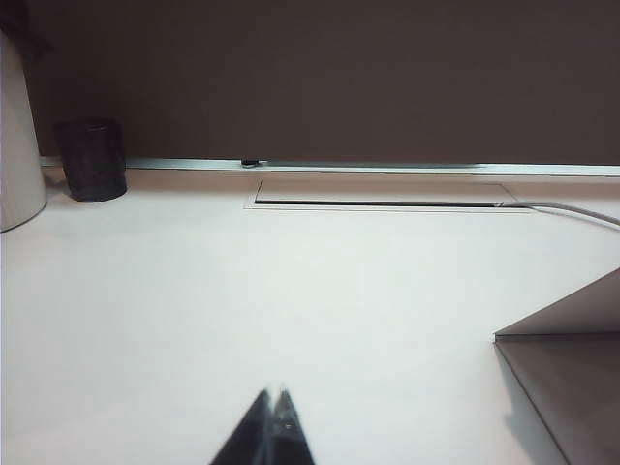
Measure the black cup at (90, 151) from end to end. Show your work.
Physical span ~ 11.2 cm
Opposite edges: (87, 119), (96, 202)
Span in the image = sqrt((96 - 87)**2 + (202 - 119)**2) = 83 px
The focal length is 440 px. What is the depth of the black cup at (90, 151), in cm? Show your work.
Distance from the camera = focal length * physical span / span in the image = 440 * 11.2 / 83 = 59.4 cm
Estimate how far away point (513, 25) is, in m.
0.597
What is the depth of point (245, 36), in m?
0.617
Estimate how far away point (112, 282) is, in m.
0.426
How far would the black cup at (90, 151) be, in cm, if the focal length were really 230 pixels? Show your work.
Distance from the camera = focal length * physical span / span in the image = 230 * 11.2 / 83 = 31.0 cm
